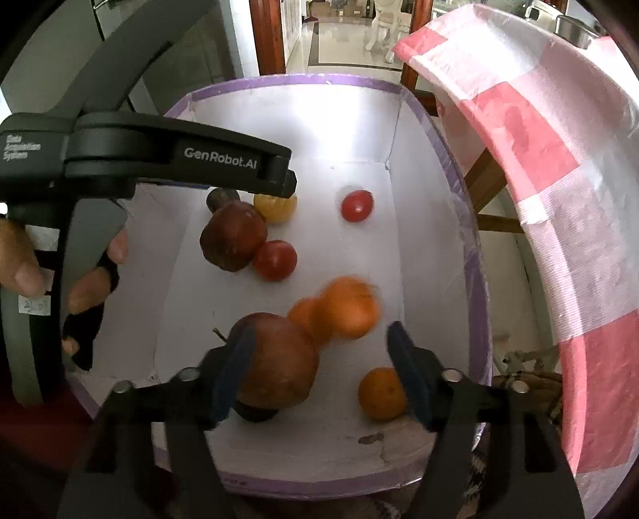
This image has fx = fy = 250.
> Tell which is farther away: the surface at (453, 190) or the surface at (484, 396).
surface at (453, 190)
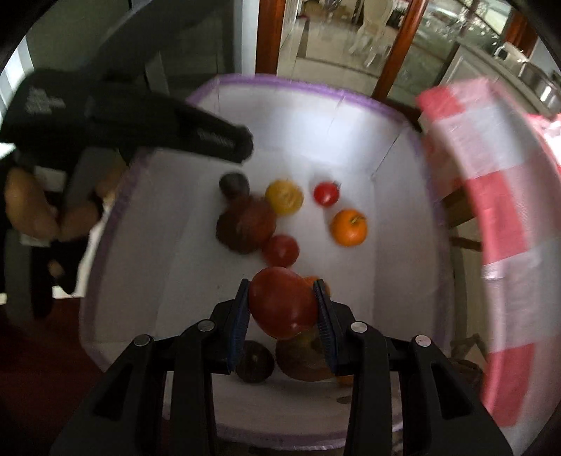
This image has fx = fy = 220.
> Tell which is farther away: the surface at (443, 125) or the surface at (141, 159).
surface at (141, 159)
